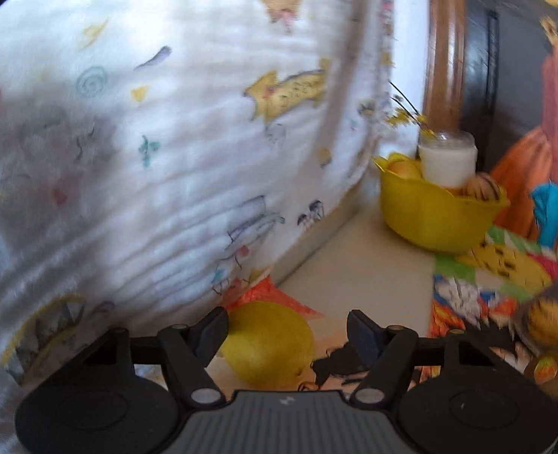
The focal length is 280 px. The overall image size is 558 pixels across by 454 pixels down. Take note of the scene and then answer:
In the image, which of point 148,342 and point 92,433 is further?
point 148,342

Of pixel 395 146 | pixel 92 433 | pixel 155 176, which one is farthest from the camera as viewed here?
pixel 395 146

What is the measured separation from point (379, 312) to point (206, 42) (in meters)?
0.245

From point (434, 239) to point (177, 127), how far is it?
338 mm

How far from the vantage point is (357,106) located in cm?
25.3

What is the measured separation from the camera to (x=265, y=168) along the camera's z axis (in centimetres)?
12.1

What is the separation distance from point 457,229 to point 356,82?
21.2cm

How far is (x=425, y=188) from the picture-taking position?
29.0 centimetres

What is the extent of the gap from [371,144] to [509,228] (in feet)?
1.929

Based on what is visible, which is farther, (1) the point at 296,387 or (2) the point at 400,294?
(2) the point at 400,294

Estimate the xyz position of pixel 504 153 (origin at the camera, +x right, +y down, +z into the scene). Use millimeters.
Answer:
(579, -205, 532)

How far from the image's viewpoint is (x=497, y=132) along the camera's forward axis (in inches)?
20.67

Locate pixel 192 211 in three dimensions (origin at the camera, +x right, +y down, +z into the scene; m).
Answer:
(-0.029, -0.005, 0.091)

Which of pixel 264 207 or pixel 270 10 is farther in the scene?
pixel 264 207

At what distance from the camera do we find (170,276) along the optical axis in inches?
3.62

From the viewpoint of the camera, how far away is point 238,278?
0.154 m

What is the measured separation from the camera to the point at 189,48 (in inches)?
2.56

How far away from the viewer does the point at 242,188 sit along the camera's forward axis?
11.1 centimetres

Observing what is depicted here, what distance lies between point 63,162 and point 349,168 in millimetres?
252

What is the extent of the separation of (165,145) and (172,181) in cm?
1.2

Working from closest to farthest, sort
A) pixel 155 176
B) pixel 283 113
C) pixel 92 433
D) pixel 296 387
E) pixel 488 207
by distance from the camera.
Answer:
1. pixel 92 433
2. pixel 155 176
3. pixel 283 113
4. pixel 296 387
5. pixel 488 207

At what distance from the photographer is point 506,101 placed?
1.577 feet

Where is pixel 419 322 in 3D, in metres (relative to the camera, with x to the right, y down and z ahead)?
(0.130, 0.086, 0.225)
